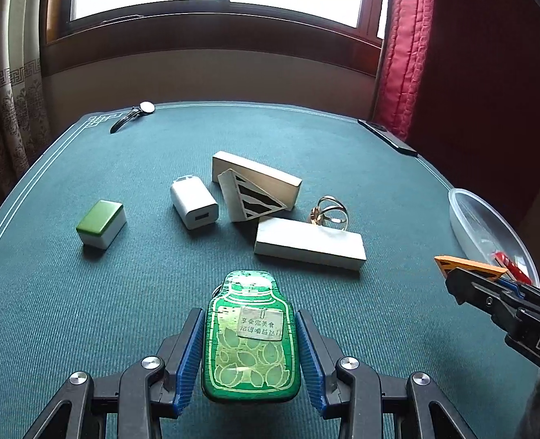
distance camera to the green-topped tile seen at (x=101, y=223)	16 centimetres
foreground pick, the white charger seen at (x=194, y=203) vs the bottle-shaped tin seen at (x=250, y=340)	The bottle-shaped tin
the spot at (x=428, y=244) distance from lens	25 centimetres
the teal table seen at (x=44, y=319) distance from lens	11 centimetres
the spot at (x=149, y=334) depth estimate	13 centimetres
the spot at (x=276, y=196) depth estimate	23 centimetres
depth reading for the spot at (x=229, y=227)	21 centimetres
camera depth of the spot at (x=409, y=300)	18 centimetres
